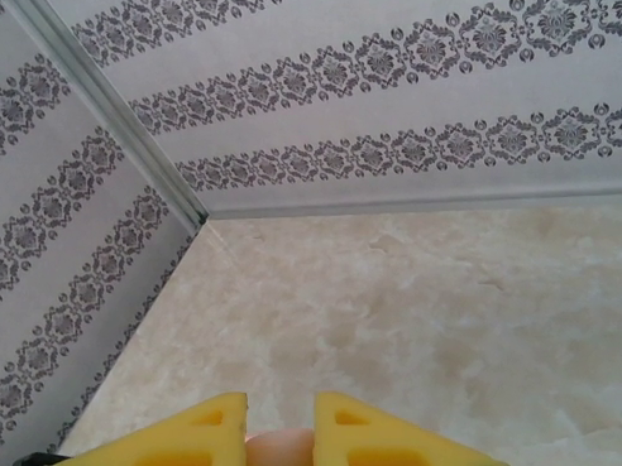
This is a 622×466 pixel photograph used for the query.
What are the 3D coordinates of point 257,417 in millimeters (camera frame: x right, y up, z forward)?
(-61, -209, 559)

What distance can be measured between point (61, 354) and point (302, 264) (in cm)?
39.3

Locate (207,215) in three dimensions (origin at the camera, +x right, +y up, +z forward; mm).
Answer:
(-199, 34, 947)

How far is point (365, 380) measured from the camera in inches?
21.05

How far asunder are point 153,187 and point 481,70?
1.912ft

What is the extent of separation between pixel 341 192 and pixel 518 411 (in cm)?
40.8

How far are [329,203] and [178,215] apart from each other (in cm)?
31.0

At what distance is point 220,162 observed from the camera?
2.692ft

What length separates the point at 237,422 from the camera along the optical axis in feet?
0.26

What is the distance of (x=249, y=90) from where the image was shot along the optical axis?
68.0 cm

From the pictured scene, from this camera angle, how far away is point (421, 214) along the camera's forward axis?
2.208 feet

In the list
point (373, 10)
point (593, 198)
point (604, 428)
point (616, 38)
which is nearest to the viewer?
point (604, 428)

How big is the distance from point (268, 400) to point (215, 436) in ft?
1.71

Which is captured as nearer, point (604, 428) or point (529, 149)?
point (604, 428)

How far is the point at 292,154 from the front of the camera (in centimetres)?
74.5

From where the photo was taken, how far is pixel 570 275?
0.52 m

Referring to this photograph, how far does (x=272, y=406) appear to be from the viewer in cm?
56.2

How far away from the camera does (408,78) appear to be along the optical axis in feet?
1.90

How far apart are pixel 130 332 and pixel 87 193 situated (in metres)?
0.25

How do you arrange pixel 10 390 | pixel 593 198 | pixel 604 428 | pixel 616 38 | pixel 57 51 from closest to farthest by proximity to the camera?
pixel 604 428 → pixel 616 38 → pixel 593 198 → pixel 10 390 → pixel 57 51

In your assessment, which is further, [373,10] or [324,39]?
[324,39]

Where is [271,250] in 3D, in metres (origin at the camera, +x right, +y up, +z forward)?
(-0.061, -0.027, 0.755)
